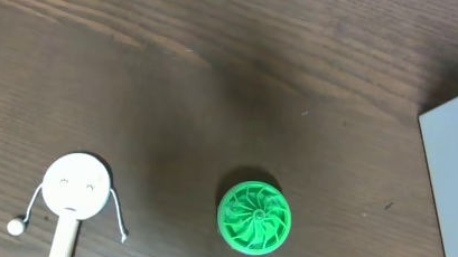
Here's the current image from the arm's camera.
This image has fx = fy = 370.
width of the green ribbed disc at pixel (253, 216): 5.2 centimeters
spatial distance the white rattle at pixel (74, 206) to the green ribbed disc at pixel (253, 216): 13.0 centimeters
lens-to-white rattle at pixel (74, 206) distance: 26.8 centimeters
